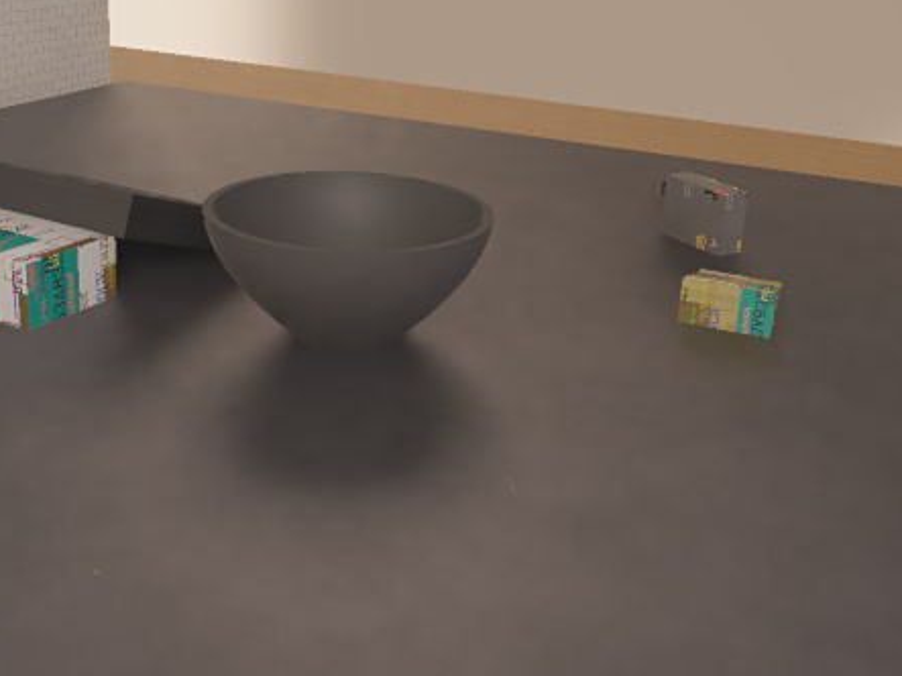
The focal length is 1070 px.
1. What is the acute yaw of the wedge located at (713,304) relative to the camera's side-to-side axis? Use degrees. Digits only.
69
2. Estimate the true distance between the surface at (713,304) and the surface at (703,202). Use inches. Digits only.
5.6
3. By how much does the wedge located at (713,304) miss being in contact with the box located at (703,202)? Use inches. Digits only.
1.2
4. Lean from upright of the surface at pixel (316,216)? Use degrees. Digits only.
28
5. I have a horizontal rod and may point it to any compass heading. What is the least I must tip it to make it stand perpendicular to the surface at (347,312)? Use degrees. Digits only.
35
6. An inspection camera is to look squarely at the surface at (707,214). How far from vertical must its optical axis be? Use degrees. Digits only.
90
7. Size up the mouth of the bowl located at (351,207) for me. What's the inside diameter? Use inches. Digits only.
5.1
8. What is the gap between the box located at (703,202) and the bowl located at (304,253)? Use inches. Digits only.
8.1
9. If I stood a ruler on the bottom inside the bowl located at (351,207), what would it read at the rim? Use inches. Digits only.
2.3
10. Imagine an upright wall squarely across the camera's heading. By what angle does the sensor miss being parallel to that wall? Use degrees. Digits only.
23
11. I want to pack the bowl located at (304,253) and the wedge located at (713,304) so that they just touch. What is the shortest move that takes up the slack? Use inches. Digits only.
4.6
